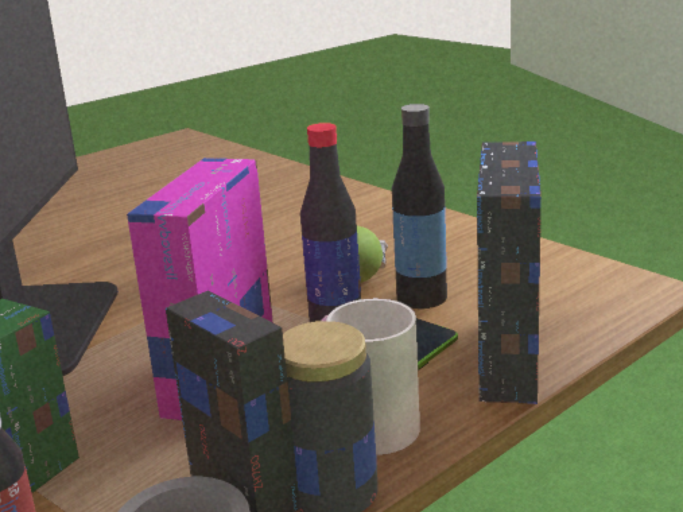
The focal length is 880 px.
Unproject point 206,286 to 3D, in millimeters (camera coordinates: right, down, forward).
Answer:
(-121, 27, 798)

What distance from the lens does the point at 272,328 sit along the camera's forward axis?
63.6 centimetres

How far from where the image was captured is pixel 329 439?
0.67 m

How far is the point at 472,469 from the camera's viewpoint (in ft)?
2.58

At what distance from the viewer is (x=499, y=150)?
2.866ft

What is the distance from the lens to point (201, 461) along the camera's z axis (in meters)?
0.72

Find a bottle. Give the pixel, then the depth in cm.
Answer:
(328, 229), 92.0 cm

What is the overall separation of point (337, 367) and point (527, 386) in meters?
0.25

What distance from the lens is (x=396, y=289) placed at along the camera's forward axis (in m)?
1.04

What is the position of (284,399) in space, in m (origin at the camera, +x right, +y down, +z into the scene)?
(-0.042, 0.106, 0.659)

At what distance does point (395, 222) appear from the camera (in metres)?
1.00

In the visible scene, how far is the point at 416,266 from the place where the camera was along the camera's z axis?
3.283ft

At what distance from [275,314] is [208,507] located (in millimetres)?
369

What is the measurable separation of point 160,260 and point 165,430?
0.17 metres
